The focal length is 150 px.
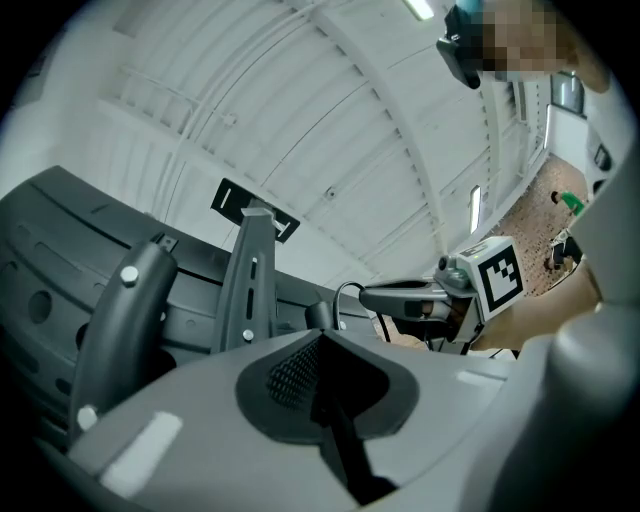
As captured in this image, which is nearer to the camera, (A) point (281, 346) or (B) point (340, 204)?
(A) point (281, 346)

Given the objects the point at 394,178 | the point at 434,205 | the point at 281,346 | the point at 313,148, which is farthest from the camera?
the point at 434,205

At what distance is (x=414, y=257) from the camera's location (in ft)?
9.11

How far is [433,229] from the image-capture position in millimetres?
2310

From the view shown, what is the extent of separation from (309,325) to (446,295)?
16.8 centimetres

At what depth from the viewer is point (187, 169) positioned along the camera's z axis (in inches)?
40.24

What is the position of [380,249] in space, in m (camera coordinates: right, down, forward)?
(1.021, -0.111, 2.372)

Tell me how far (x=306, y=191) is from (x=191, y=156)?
109.1cm

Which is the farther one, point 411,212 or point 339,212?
point 411,212

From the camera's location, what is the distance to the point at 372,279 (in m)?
2.62

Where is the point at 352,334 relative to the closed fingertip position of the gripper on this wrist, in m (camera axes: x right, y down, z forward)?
(0.016, 0.001, -0.013)

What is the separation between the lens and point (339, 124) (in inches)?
43.26

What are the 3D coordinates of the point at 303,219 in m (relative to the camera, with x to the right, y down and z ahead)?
(-0.166, -0.414, 1.664)

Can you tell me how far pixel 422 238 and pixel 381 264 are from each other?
89.8 cm

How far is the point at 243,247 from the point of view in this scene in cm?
22.7

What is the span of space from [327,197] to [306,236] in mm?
489

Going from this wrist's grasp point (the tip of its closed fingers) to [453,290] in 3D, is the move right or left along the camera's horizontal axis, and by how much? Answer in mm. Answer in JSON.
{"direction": "right", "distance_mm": 134}

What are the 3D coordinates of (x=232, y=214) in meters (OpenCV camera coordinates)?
(-0.250, -0.122, 0.398)

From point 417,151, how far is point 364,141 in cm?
58.0

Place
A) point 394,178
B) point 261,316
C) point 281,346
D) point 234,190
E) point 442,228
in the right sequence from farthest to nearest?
point 442,228
point 394,178
point 234,190
point 261,316
point 281,346

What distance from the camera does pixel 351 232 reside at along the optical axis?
2013 millimetres

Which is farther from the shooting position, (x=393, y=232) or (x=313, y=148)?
(x=393, y=232)

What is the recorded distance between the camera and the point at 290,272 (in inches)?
88.96

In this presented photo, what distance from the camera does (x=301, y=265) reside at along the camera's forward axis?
7.258 feet

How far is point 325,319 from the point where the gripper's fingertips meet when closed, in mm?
85

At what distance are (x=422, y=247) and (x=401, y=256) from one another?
49.4 cm

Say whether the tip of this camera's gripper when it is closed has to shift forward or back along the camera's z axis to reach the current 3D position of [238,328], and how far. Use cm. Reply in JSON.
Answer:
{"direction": "forward", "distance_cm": 3.1}
